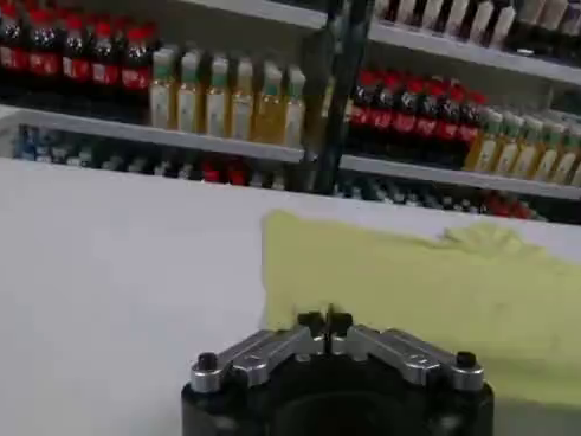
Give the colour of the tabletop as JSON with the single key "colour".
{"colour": "white"}
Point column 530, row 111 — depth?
54.4 inches
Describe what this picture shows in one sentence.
A black and silver gripper is held over a white table with a pale yellow cloth on it, in front of shelves stocked with bottled drinks.
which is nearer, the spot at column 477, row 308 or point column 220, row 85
the spot at column 477, row 308
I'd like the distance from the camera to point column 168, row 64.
40.3 inches
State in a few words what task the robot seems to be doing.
Handling or folding a cloth
